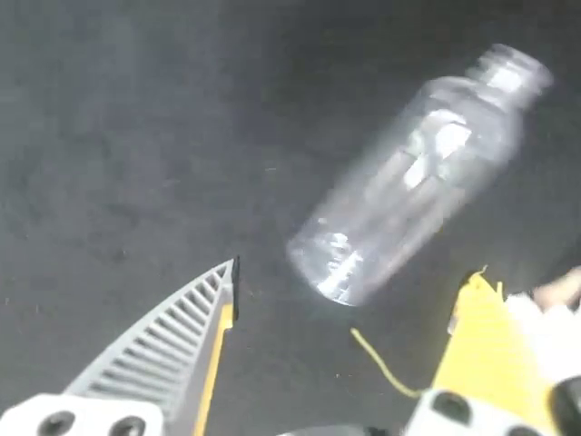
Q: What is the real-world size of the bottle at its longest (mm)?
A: 135 millimetres.
